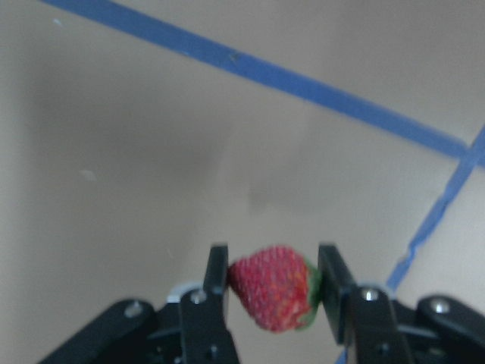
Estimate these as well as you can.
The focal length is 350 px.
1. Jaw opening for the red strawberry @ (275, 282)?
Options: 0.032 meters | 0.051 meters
0.032 meters
